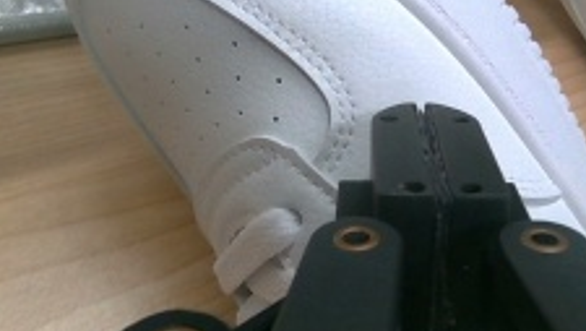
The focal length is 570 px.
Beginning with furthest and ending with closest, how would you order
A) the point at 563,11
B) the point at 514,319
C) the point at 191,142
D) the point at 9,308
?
the point at 563,11 → the point at 9,308 → the point at 191,142 → the point at 514,319

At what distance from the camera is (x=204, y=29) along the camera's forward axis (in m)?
0.13

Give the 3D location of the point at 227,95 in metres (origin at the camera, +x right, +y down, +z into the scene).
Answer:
(-0.014, -0.016, 0.135)

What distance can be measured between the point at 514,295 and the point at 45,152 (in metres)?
0.17

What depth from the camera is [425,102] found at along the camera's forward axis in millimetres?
126

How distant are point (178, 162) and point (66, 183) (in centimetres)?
5.5

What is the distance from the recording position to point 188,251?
0.631 feet

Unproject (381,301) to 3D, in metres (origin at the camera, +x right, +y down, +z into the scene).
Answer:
(0.010, 0.016, 0.065)

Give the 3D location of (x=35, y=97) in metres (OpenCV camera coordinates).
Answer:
(-0.087, -0.023, 0.210)

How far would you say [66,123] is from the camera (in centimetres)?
20.7

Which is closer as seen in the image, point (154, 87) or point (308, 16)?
point (308, 16)

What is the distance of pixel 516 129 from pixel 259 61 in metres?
0.07

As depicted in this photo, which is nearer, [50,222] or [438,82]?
[438,82]

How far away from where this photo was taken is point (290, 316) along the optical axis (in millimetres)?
63

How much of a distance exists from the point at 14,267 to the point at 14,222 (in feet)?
0.05

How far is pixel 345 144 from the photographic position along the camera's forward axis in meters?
0.13

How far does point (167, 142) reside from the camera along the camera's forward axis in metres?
0.16

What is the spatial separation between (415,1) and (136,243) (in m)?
0.12

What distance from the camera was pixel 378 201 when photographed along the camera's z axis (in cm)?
8.4

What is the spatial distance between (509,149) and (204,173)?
0.251 ft

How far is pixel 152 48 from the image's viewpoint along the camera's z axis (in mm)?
142

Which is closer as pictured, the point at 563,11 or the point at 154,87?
the point at 154,87

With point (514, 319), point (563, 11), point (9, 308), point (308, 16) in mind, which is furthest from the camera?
point (563, 11)
